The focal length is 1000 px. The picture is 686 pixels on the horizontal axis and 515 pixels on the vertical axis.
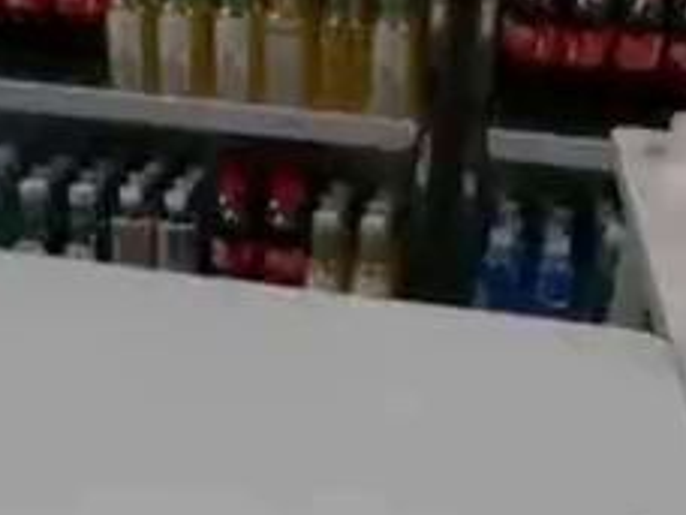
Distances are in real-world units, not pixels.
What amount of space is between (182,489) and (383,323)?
0.211 m

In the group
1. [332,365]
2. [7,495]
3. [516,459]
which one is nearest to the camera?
[7,495]

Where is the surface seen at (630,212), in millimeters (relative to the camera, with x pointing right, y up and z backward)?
(270, 42, -925)

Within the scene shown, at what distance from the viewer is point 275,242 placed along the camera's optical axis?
1481mm

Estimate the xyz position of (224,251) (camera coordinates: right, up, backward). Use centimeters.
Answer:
(-17.1, 0.6, -148.3)

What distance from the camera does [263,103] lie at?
1423 millimetres

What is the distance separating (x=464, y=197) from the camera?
4.361 ft

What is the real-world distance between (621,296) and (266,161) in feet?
2.006

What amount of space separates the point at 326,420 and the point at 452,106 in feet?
2.727

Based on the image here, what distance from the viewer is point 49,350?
56.3 centimetres

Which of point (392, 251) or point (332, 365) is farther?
point (392, 251)

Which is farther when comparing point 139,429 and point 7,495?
point 139,429

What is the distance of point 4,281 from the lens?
2.120ft

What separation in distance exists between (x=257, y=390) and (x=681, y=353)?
27.4cm

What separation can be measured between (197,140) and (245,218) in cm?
24.4

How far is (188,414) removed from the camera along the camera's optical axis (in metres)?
0.509

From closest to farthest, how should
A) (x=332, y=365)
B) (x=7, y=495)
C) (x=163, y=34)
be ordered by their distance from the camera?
(x=7, y=495)
(x=332, y=365)
(x=163, y=34)

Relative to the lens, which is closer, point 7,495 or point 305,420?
point 7,495

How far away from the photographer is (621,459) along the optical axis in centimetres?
49.5

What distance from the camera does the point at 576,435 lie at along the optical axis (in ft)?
1.679

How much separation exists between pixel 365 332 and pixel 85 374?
166 millimetres

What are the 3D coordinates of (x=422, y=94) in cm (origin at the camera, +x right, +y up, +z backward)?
(11.3, 22.2, -140.3)

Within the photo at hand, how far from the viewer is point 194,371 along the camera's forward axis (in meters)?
0.551
